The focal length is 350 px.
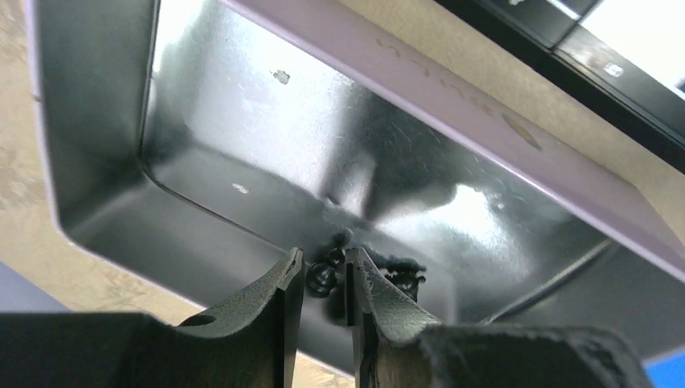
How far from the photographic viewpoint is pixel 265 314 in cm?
7.8

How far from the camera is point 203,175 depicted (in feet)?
0.520

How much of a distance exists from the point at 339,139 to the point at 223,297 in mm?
81

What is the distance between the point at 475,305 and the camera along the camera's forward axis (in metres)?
0.175

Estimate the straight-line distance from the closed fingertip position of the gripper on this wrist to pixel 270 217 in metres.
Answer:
0.038

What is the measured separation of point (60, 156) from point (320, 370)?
21.6cm

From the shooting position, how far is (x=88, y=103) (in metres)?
0.109

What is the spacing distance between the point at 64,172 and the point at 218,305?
0.078 meters

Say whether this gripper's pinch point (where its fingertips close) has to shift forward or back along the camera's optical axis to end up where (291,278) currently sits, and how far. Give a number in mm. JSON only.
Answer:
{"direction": "back", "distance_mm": 43}

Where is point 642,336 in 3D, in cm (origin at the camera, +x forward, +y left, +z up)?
(10.8, -9.3, -4.4)

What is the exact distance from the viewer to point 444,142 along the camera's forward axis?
126mm

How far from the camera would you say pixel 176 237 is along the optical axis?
154 mm

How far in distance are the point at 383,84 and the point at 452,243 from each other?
0.101 metres

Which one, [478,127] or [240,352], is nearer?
[240,352]

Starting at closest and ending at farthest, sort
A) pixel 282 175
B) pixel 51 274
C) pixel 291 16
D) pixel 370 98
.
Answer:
pixel 291 16 → pixel 370 98 → pixel 282 175 → pixel 51 274

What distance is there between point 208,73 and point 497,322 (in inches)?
6.80

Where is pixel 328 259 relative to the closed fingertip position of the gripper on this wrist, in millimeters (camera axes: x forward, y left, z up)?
(21, 2, -5)

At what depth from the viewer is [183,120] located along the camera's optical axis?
14.3 cm

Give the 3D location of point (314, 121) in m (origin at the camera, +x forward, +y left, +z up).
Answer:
(0.132, 0.013, 0.029)

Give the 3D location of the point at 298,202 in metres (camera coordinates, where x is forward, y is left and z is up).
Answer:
(0.158, 0.022, -0.002)

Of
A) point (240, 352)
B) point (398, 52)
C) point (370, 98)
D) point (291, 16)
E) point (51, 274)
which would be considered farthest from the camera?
point (51, 274)

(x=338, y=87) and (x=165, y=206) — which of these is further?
(x=165, y=206)

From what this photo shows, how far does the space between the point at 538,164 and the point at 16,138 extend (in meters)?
0.234

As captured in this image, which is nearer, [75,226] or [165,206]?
[75,226]

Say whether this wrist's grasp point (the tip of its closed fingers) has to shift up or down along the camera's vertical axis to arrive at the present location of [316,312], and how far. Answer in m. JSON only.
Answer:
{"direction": "down", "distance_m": 0.029}

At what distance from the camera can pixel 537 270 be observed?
0.152 m

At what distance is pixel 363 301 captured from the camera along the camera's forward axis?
3.56 inches
